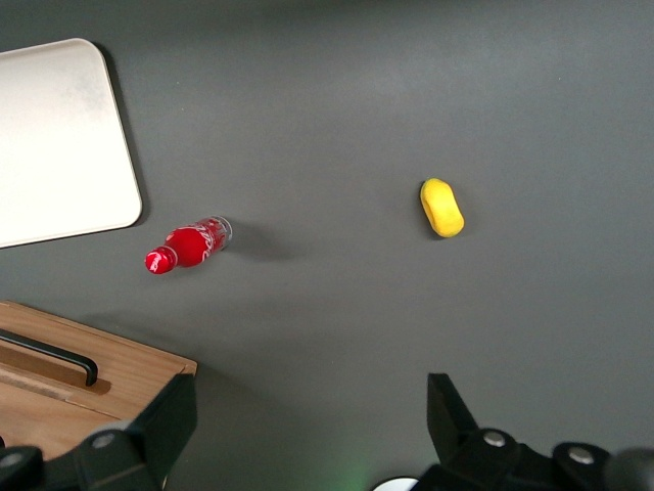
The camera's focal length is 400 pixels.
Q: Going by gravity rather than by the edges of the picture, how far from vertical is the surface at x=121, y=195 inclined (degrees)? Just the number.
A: 89
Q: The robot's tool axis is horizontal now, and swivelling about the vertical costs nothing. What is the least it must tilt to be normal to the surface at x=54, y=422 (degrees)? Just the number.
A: 84
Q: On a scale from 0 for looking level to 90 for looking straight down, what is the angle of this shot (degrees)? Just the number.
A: 78
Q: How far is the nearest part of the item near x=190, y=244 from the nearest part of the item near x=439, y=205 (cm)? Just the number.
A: 27.7
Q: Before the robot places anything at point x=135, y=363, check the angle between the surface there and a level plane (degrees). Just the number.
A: 89
